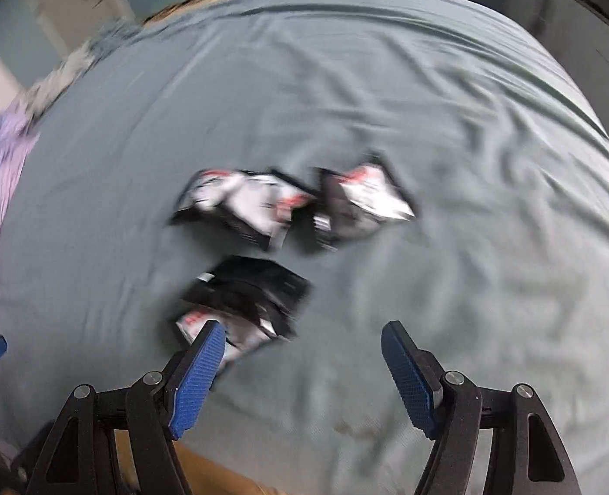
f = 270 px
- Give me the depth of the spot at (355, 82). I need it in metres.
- 0.263 metres.
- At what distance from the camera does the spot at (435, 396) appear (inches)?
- 2.5 inches.
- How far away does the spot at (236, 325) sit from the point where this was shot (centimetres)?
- 16.5 centimetres.
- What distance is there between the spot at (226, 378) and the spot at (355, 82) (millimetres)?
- 318 millimetres.
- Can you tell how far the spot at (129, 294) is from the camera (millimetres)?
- 217 millimetres.
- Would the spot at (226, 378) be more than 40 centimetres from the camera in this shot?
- No.
